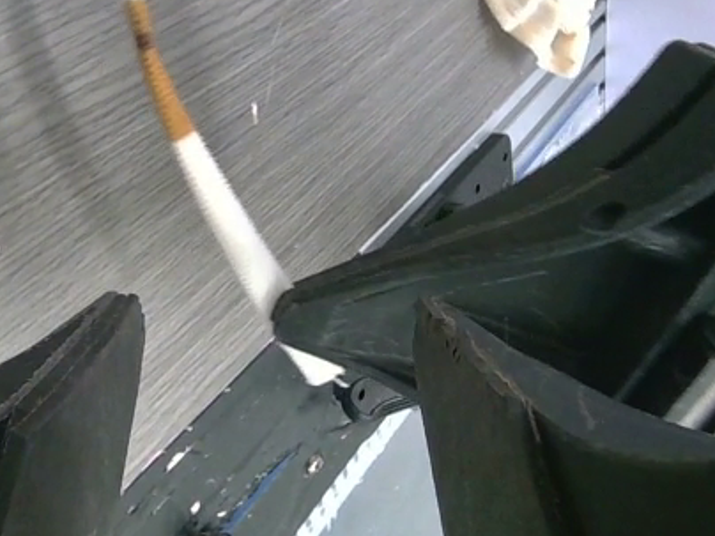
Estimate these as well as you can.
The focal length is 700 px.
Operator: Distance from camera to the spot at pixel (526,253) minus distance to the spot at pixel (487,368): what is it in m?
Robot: 0.054 metres
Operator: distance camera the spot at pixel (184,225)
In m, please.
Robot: 0.243 metres
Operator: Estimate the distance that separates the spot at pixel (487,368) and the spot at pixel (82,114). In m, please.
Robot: 0.151 metres
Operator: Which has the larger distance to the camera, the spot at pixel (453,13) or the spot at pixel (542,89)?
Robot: the spot at pixel (542,89)
